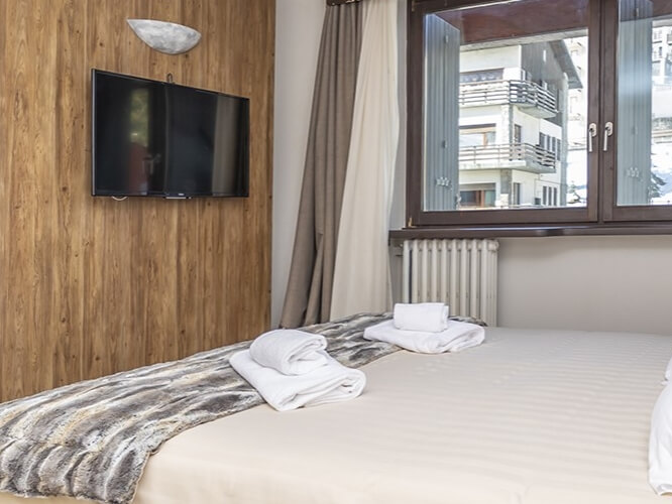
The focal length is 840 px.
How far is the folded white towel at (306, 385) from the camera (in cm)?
183.2
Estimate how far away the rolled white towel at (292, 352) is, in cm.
193.4
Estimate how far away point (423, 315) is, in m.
2.682
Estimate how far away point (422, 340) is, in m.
2.627
